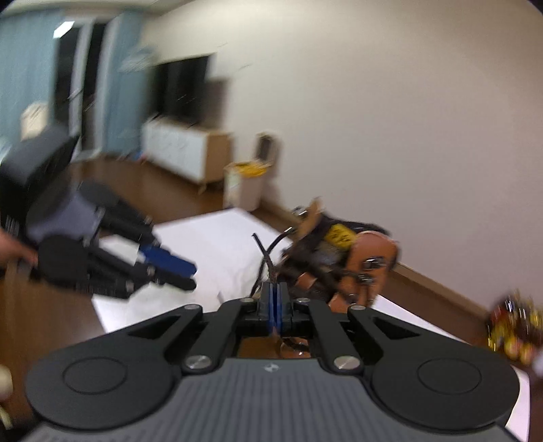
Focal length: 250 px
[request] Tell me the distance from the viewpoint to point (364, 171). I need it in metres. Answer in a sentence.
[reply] From the lens, point (364, 171) is about 1.75 metres away.
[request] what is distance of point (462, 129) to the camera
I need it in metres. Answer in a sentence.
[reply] The camera is separated from point (462, 129) by 1.18 metres.
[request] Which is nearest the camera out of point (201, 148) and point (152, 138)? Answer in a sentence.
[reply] Between point (201, 148) and point (152, 138), the one more in the foreground is point (201, 148).
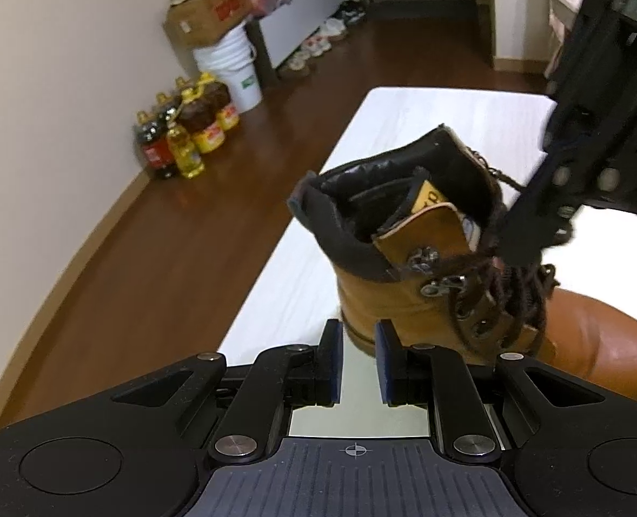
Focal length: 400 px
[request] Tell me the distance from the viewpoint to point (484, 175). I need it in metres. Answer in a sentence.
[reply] From the lens, point (484, 175) is about 0.23 metres away.
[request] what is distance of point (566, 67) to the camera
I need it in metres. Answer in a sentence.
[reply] The camera is separated from point (566, 67) by 0.14 metres.
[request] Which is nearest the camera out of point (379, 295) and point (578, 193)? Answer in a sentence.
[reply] Between point (379, 295) and point (578, 193), the one more in the foreground is point (578, 193).
